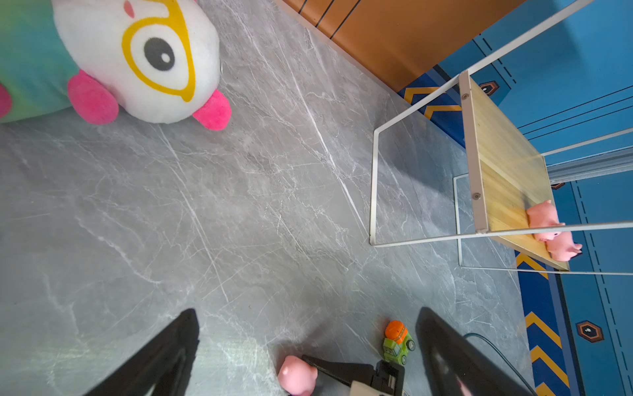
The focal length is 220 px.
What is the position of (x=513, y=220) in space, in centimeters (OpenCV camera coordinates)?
(25.2, 3.0, 27.3)

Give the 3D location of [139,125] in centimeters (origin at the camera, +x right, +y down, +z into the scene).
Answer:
(-16.9, -6.4, 22.0)

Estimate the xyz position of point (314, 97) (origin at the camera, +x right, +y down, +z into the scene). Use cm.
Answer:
(0.7, -14.6, 35.6)

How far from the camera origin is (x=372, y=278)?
1.137ft

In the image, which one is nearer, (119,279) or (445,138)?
(119,279)

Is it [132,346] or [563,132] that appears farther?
[563,132]

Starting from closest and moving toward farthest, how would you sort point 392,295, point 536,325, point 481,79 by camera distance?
point 392,295 → point 481,79 → point 536,325

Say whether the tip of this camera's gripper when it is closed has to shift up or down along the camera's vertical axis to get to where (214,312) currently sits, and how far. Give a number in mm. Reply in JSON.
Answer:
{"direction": "down", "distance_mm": 61}

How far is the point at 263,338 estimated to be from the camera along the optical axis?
243 millimetres

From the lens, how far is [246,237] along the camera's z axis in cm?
25.5

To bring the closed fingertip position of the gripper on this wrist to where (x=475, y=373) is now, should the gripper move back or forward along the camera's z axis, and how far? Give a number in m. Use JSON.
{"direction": "back", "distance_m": 0.029}

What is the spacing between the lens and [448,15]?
376 millimetres

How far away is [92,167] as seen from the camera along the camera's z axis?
195 millimetres

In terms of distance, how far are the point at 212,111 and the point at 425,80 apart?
0.475 metres

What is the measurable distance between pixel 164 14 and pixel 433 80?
512 millimetres

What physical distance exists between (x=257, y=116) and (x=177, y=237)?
0.548 feet

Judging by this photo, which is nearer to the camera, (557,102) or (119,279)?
(119,279)

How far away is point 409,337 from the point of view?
32.8cm

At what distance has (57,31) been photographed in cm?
14.8

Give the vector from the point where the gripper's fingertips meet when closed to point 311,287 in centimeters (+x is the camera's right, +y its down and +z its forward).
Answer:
(0.2, 6.2, 19.1)

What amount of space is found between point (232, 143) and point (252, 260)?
131 mm

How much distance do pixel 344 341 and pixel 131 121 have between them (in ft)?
1.131

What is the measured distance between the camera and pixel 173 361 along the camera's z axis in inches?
2.99

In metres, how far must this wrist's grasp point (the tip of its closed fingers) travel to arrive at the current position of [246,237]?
0.176

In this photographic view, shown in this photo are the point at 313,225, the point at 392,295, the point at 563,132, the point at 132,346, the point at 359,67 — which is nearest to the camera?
the point at 132,346

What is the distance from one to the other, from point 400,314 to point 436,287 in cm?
12.1

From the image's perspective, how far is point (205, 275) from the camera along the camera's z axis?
0.225 m
